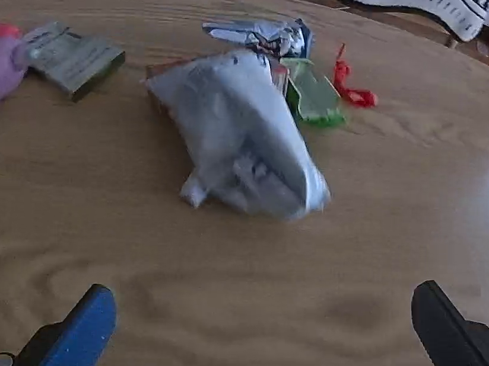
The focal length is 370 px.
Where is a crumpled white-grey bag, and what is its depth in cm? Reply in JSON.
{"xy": [240, 125], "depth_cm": 18.5}
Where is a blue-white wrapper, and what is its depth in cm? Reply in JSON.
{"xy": [258, 34], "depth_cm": 26.0}
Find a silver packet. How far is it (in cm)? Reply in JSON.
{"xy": [75, 60], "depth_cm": 24.6}
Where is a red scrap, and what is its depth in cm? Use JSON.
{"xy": [356, 96], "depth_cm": 30.7}
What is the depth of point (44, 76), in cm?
23.7
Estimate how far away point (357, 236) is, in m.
0.23
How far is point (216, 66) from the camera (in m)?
0.19
